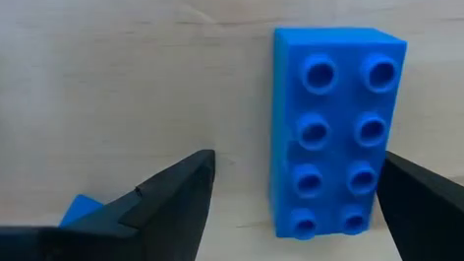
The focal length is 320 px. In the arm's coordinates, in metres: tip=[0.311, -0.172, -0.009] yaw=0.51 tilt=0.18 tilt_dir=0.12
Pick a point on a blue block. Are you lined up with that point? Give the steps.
Blue block: at (334, 130)
Where the gripper would land: (298, 165)
Gap right in the image ≈ 0.005 m
Gap up in the image ≈ 0.023 m
Image right, in the arm's axes = (cos(yaw), sin(yaw)) = (cos(0.51), sin(0.51)) = (0.873, 0.488)
Image up, in the arm's axes = (-sin(yaw), cos(yaw)) = (-0.488, 0.873)
Move = gap right × image right + gap up × image up = 0.005 × (0.873, 0.488) + 0.023 × (-0.488, 0.873) = (-0.007, 0.023) m
New position = tip + move = (0.311, -0.172) + (-0.007, 0.023) = (0.304, -0.149) m
Distance to move = √((-0.007)² + 0.023²) = 0.024 m
Lined up (within 0.02 m)? 0.024 ≥ 0.02, so no
